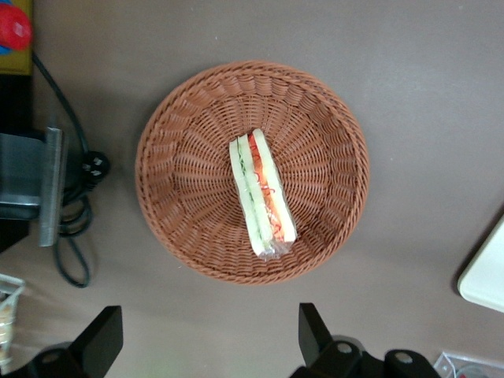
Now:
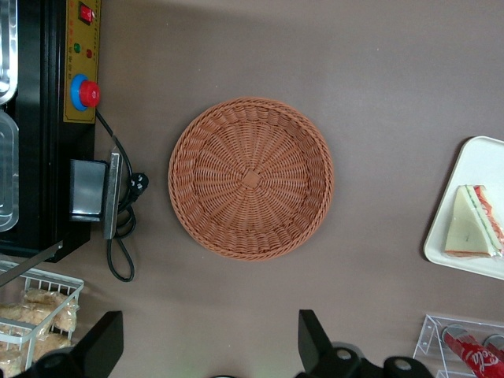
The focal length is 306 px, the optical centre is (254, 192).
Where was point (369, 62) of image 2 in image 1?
[444, 26]
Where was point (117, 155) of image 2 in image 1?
[57, 131]
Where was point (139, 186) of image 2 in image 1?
[96, 173]
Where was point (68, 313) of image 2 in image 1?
[0, 323]
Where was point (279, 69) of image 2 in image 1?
[311, 22]
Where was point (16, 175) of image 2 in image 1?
out of view
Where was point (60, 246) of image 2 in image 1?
out of view
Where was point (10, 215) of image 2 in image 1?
out of view
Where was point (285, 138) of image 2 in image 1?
[306, 126]
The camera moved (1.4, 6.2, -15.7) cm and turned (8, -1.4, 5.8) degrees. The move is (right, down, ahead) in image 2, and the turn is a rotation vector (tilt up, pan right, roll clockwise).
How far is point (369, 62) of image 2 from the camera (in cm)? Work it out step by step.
In image 1: (444, 26)
Lens distortion: small
Corrected for the turn = (444, 26) rotated by (-8, 1.4, -5.8) degrees = (427, 59)
Shift in x = 427 - 369 = 58 px
Pixels from centre = 427 - 254 = 173 px
Depth = (focal length * move right - pixels from centre * move ahead) / shift = (306 * 1.4 - 173 * (-15.7)) / 58 = (428.4 - (-2716.1)) / 58 = 3144.5 / 58 = 54.2 cm
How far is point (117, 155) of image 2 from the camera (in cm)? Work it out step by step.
In image 1: (57, 131)
Lens distortion: small
Corrected for the turn = (57, 131) rotated by (-8, 1.4, -5.8) degrees = (67, 194)
Shift in x = 67 - 117 = -50 px
Pixels from centre = 67 - 254 = -187 px
Depth = (focal length * move right - pixels from centre * move ahead) / shift = (306 * 1.4 - (-187) * (-15.7)) / (-50) = (428.4 - 2935.9) / (-50) = -2507.5 / (-50) = 50.1 cm
